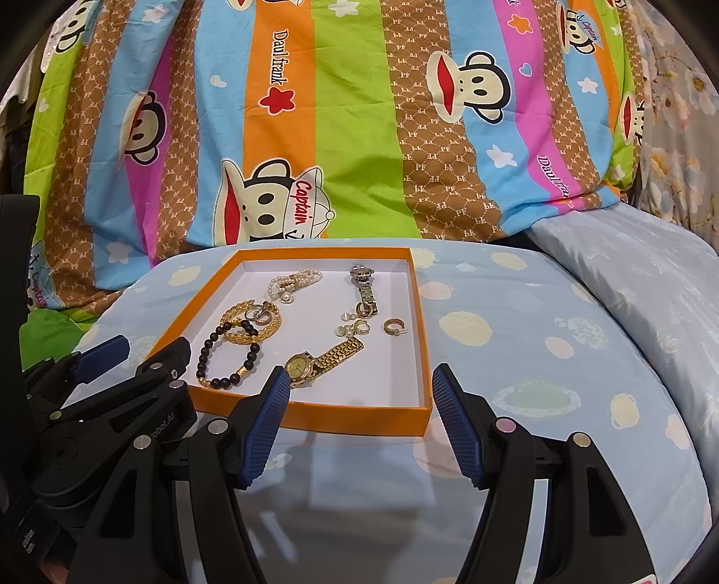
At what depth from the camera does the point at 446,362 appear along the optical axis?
0.20 m

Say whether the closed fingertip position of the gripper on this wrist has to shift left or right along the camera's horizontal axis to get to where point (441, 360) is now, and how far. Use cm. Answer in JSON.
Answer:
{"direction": "right", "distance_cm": 6.1}

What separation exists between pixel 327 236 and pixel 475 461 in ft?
1.33

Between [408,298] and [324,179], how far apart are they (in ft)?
0.93

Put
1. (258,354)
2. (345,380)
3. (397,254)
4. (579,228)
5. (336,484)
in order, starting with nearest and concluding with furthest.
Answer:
(336,484) → (345,380) → (258,354) → (397,254) → (579,228)

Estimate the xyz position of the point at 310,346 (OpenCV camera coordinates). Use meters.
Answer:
(-0.042, 0.036, 0.225)

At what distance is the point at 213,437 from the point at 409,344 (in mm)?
175

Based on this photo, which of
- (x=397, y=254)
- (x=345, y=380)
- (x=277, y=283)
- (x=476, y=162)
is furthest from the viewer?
(x=476, y=162)

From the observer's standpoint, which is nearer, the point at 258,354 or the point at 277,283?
the point at 258,354

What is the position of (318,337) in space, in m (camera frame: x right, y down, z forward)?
(-0.036, 0.029, 0.234)

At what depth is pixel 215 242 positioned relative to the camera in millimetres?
436

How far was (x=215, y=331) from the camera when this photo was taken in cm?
23.8

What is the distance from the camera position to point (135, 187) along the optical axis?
1.393 feet

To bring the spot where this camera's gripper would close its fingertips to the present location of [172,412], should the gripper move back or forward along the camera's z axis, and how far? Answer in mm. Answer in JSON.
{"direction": "back", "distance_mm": 45}

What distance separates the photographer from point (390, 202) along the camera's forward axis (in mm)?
450

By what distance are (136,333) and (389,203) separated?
42.1 cm

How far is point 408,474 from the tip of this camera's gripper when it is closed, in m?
0.07

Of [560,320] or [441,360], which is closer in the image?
[441,360]

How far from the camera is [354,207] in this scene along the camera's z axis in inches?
17.89

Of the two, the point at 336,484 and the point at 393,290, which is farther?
the point at 393,290

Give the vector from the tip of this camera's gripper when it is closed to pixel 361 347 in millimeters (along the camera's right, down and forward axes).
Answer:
(-1, -1, 90)

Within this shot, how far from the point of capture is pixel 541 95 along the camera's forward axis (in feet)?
1.37

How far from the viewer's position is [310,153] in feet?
1.40

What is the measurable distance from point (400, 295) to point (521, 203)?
29.9 centimetres

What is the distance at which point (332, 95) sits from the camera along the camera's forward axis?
0.42 m

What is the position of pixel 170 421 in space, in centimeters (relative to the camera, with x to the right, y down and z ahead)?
(-7.4, 4.6, 8.3)

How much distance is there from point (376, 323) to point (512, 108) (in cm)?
57.2
